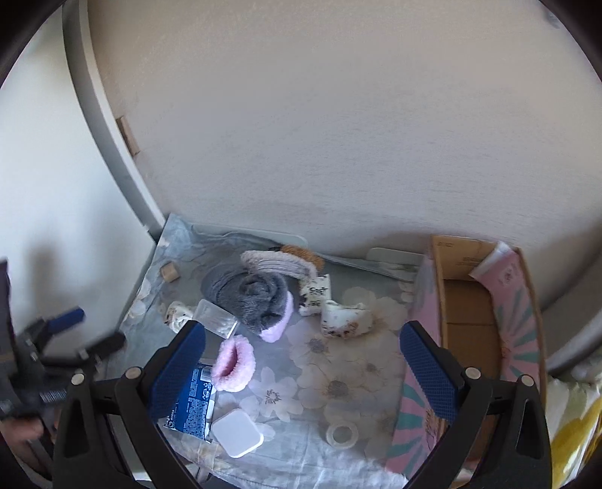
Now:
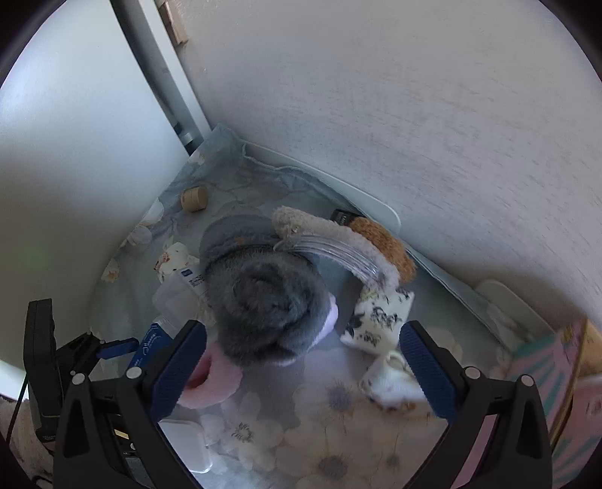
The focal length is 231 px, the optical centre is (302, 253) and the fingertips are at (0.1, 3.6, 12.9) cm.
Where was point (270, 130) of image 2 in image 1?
[210, 212]
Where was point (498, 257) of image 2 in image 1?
[367, 234]
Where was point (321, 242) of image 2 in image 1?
[270, 263]
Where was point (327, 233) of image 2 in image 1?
[272, 257]
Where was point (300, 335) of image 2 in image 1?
[279, 301]
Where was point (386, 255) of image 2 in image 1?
[304, 258]
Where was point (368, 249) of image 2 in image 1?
[294, 258]
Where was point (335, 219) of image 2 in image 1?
[272, 250]
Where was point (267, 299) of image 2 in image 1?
[259, 289]
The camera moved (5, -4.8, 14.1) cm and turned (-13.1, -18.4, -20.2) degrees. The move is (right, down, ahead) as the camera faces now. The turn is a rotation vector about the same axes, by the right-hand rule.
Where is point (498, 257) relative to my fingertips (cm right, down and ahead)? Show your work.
In image 1: (367, 234)
Lens distortion: noticeable, but triangulation still works here
Without the rotation = (367, 234) rotated by (13.1, 18.4, 20.2) degrees = (475, 216)
Shift in y = 216 - 257 = -41 px
Pixels from centre = 216 - 253 = -37 px
Depth = (focal length * move down - pixels from centre * move ahead) / shift = (231 * (-4.8) - (-37) * 14.1) / (-41) = (-1108.8 - (-521.7)) / (-41) = -587.1 / (-41) = 14.3 cm
Right of the camera ~ 16.7 cm
Down from the camera ~ 0.3 cm
From the fingertips = (right, down, depth) - fingertips = (16.7, 0.3, 14.3) - (0.1, 3.6, 12.9) = (16.6, -3.3, 1.4) cm
Between the fingers? no
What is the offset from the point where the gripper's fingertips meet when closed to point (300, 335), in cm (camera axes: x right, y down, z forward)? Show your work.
In image 1: (279, 301)
Lens distortion: small
Without the rotation = (279, 301) rotated by (13.1, 18.4, 20.2) degrees = (347, 251)
Shift in y = 251 - 335 = -84 px
Pixels from centre = 251 - 253 = -2 px
Depth = (focal length * move down - pixels from centre * move ahead) / shift = (231 * (-4.8) - (-2) * 14.1) / (-84) = (-1108.8 - (-28.2)) / (-84) = -1080.6 / (-84) = 12.9 cm
Right of the camera ~ -0.1 cm
Down from the camera ~ 4.8 cm
From the fingertips = (right, down, depth) - fingertips = (-0.1, 4.8, 12.9) - (0.1, 3.6, 12.9) = (-0.2, 1.2, 0.0) cm
Between the fingers? maybe
